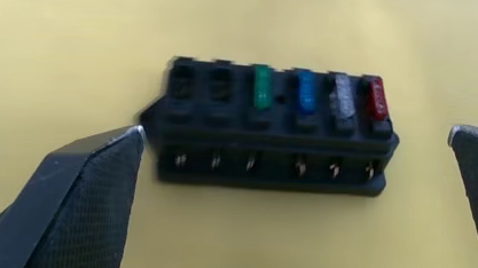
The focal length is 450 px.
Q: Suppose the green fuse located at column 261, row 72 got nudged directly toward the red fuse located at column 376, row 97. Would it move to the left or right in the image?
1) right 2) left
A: 1
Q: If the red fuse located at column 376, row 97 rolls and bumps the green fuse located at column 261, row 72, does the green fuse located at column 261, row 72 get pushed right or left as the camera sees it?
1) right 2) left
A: 2
